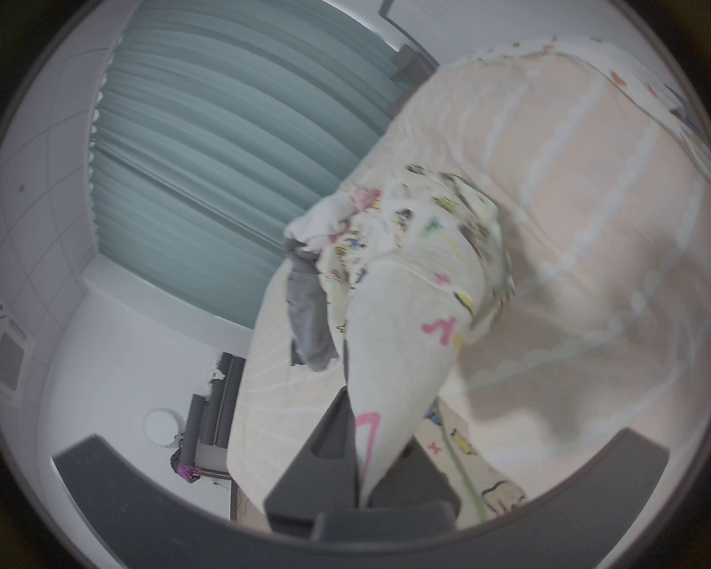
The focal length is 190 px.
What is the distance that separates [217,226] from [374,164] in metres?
1.493

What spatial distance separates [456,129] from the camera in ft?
0.772

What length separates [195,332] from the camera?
2.050 m

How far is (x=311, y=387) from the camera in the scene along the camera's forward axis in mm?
394

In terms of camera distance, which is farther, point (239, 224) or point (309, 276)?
point (239, 224)

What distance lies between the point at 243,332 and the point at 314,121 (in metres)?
2.727

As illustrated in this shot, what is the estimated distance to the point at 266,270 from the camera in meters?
1.850

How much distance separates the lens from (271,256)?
1.728m

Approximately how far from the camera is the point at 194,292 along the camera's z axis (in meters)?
2.002

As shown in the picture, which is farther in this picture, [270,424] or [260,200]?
[260,200]

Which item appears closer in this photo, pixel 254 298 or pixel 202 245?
pixel 202 245

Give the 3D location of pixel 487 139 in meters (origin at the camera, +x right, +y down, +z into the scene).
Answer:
(0.170, -0.186, 0.178)

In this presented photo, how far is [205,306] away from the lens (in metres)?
2.193

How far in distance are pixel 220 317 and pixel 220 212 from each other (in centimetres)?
172.3

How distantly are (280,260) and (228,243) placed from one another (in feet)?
1.718

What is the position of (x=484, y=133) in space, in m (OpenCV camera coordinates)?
(0.169, -0.198, 0.180)

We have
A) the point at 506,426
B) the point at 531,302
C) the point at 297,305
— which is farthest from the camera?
the point at 297,305

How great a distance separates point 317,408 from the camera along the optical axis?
345mm

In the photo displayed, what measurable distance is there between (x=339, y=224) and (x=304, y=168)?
1128 mm

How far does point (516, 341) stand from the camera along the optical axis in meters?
0.142

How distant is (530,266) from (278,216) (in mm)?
1623

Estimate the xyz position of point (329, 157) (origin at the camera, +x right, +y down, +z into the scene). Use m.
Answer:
(-0.178, -0.883, 1.175)

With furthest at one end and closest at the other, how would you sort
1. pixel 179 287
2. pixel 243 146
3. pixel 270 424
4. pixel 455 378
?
pixel 179 287
pixel 243 146
pixel 270 424
pixel 455 378
